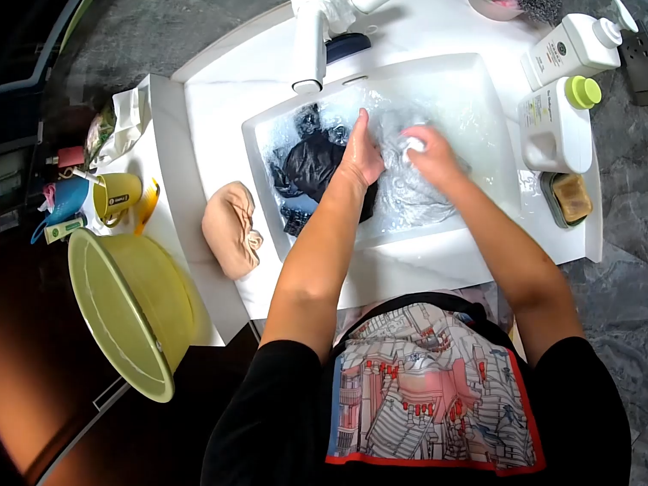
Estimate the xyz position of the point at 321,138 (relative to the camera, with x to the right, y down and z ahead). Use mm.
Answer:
(-10, -209, 499)

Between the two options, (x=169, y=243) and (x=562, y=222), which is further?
(x=169, y=243)

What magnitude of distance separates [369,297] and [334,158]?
0.29 m

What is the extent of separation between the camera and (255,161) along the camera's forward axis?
1.771 feet

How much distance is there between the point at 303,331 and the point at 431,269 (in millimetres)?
300

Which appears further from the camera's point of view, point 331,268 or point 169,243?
point 169,243

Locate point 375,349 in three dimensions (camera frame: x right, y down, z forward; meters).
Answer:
(0.054, 0.116, 0.266)

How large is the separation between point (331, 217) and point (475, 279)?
0.32m

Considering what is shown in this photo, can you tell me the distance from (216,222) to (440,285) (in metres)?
0.47

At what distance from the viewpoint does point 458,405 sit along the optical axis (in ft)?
0.53

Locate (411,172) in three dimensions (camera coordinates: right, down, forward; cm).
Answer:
(15.5, -12.8, 44.5)

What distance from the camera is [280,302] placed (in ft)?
1.07

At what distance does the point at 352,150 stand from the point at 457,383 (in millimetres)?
368

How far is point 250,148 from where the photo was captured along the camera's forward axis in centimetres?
52.8

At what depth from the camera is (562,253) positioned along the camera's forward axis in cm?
35.5

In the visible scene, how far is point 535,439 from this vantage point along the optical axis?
0.10 metres

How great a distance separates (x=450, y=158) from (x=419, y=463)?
1.278 feet

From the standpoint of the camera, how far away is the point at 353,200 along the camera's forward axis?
1.318 feet

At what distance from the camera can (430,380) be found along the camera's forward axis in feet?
0.67

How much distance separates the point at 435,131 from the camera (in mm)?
373
